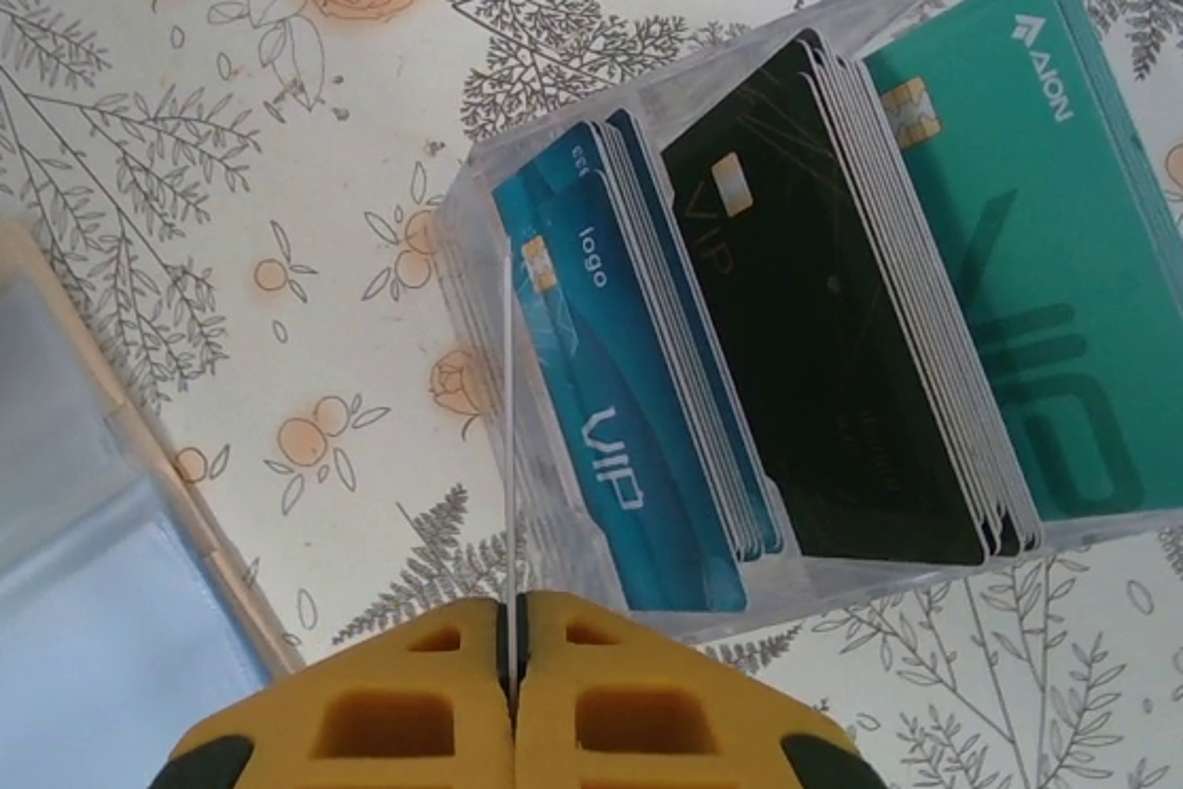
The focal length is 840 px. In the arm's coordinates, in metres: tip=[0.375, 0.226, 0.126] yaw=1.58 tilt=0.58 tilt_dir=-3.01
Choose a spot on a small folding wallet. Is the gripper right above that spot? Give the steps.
Small folding wallet: pixel (43, 611)
Where the gripper would land: (545, 534)
Error right in the picture ≈ -0.128 m
Error up in the picture ≈ -0.023 m
Picture right, in the arm's axes = (cos(yaw), sin(yaw)) = (cos(1.58), sin(1.58)) = (-0.009, 1.000)
Picture up, in the arm's axes = (-sin(yaw), cos(yaw)) = (-1.000, -0.009)
Move = error right × picture right + error up × picture up = -0.128 × (-0.009, 1.000) + (-0.023) × (-1.000, -0.009) = (0.024, -0.128) m
New position = tip + move = (0.375, 0.226) + (0.024, -0.128) = (0.399, 0.098) m
Length of the move = √(0.024² + (-0.128)²) = 0.130 m
Lined up (within 0.02 m)? 0.130 ≥ 0.02, so no
